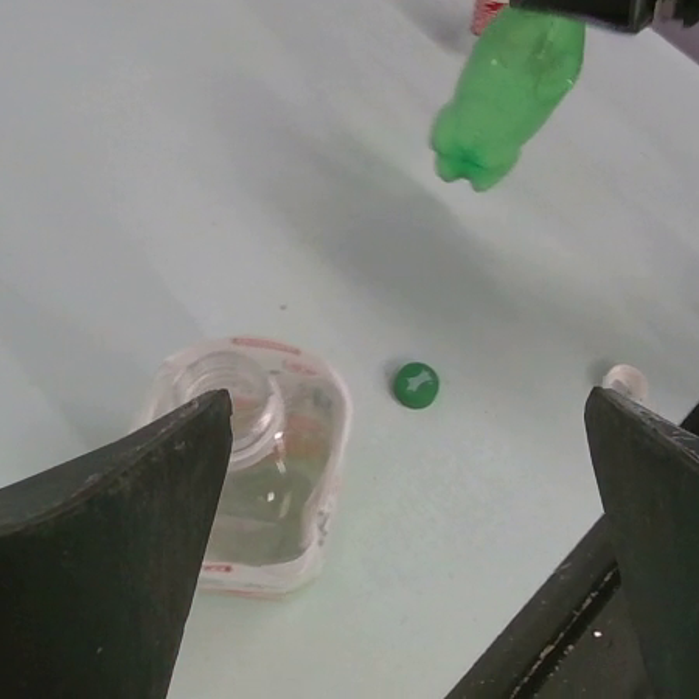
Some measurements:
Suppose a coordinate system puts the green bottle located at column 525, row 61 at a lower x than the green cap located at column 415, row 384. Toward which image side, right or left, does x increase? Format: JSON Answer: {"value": "left"}
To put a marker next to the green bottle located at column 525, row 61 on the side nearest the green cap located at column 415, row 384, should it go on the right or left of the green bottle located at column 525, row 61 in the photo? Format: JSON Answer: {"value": "left"}
